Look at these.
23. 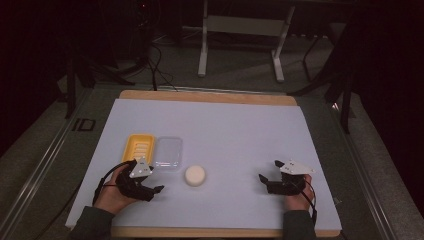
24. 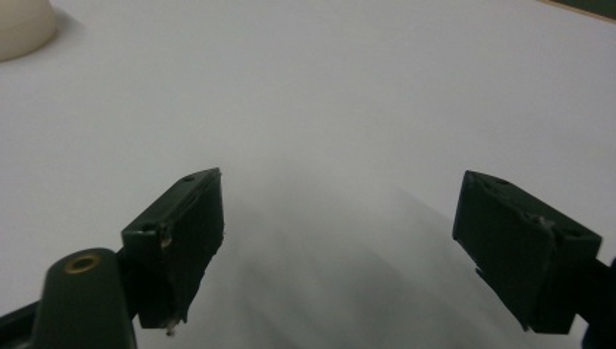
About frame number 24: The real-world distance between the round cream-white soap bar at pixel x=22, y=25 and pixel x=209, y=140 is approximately 14.0 centimeters.
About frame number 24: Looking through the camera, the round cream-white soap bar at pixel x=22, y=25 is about 18.6 centimeters away.
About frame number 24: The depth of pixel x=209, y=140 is 16.3 centimeters.
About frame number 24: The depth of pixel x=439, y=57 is 23.1 centimeters.
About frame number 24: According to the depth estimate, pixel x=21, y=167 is 14.3 centimeters from the camera.
